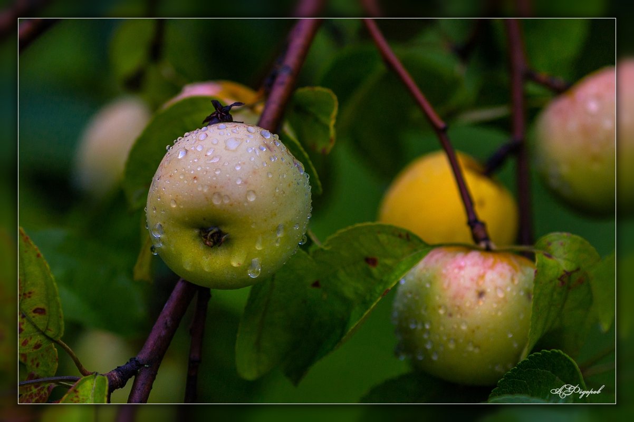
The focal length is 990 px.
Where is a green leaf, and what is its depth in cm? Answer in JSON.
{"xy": [322, 299], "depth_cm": 39.1}
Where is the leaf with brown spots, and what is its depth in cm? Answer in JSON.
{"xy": [37, 300], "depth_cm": 38.2}
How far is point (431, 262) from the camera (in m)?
0.411
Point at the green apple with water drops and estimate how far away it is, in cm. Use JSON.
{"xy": [228, 205], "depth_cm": 33.0}
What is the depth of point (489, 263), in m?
0.400
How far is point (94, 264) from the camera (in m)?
0.484
